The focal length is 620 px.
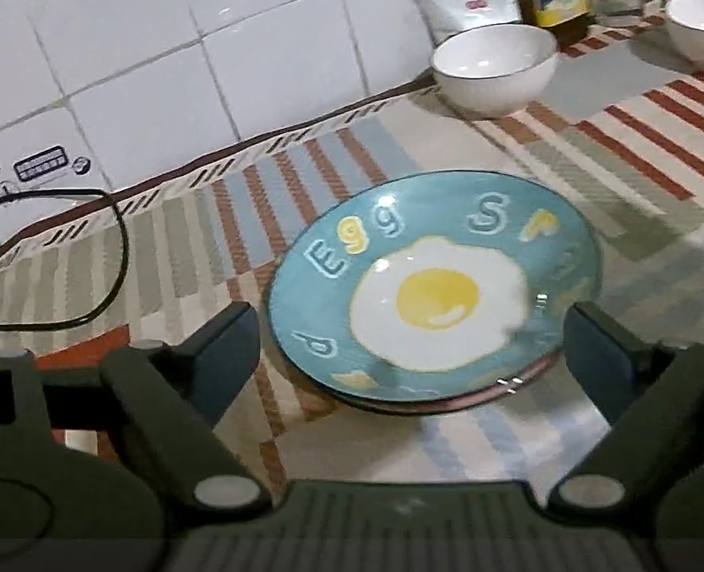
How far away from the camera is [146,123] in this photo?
608 millimetres

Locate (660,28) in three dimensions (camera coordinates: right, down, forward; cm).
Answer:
(35.7, -28.7, 61.0)

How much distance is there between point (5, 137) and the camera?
56.3 cm

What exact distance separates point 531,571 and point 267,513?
0.094 ft

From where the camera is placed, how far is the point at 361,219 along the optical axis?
44.0cm

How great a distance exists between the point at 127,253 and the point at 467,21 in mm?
417

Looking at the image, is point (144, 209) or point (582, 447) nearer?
point (582, 447)

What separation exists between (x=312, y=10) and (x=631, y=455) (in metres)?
0.60

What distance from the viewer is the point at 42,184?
608 mm

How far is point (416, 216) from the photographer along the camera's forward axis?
0.44 metres

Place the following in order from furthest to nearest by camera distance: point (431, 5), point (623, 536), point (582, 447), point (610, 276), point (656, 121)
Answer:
point (431, 5)
point (656, 121)
point (610, 276)
point (582, 447)
point (623, 536)

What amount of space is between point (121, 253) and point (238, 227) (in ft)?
0.40

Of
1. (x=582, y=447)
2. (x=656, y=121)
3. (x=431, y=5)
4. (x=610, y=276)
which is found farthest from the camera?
(x=431, y=5)

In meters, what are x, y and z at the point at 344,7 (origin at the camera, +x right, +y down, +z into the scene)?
(-0.011, -0.285, 0.597)

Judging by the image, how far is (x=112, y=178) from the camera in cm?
63.1

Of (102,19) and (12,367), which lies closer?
(12,367)

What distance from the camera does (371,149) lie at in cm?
57.9

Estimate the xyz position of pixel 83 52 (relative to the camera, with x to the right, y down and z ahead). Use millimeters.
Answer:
(-269, -217, 540)

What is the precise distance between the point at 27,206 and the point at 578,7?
25.61 inches

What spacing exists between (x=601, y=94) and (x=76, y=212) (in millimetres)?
557

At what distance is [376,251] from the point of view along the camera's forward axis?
17.03 inches

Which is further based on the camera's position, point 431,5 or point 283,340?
point 431,5

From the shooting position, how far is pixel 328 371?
347 millimetres
